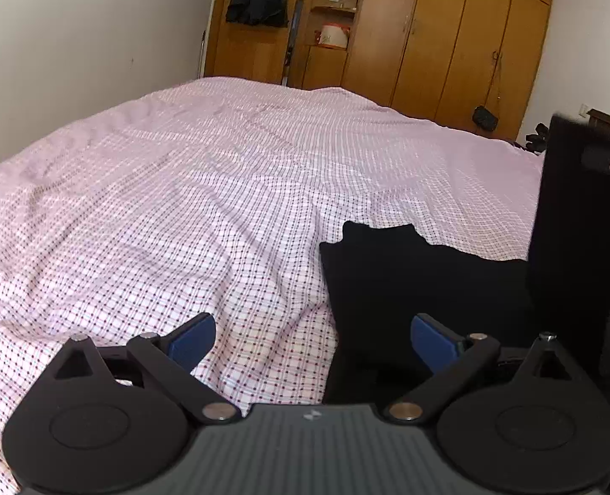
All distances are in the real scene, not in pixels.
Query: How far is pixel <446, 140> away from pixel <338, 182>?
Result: 25.7 in.
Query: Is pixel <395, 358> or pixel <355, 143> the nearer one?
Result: Pixel <395, 358>.
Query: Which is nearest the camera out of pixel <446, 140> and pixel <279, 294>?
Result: Pixel <279, 294>.
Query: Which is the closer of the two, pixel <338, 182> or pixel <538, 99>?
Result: Pixel <338, 182>.
